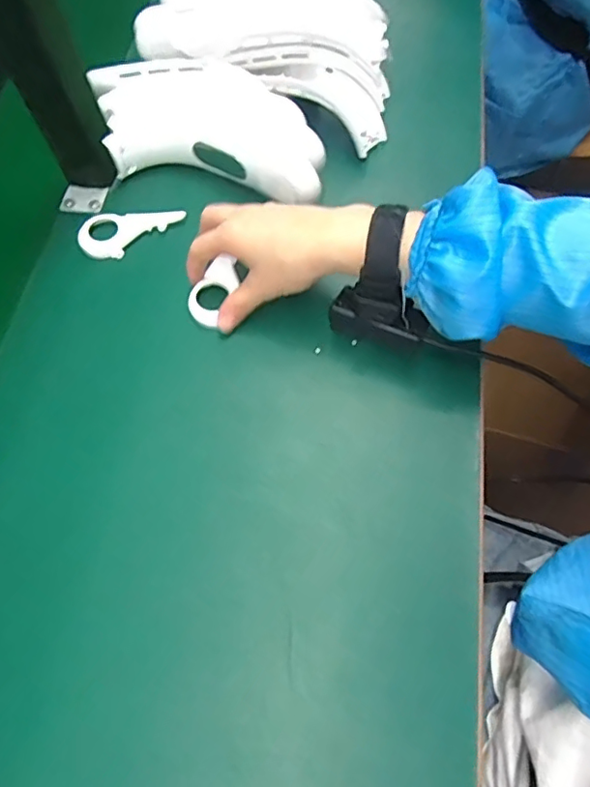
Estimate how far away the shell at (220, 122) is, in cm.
51.0
